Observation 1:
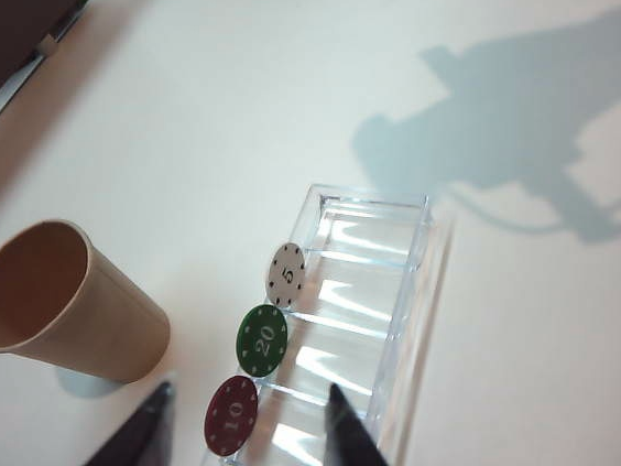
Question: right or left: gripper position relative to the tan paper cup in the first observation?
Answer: Right

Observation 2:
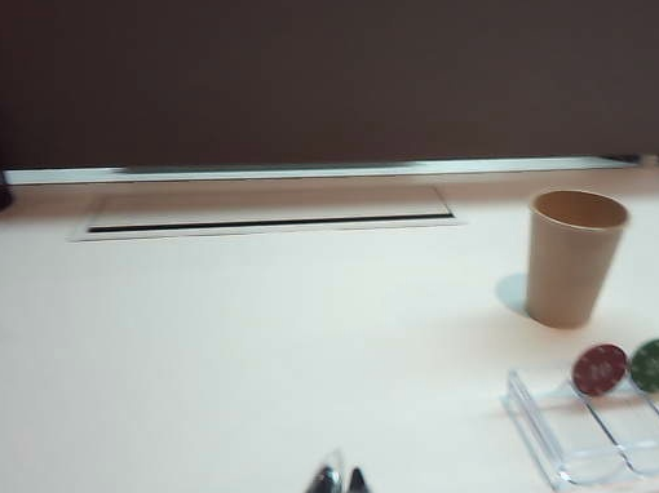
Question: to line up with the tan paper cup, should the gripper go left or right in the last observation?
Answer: Right

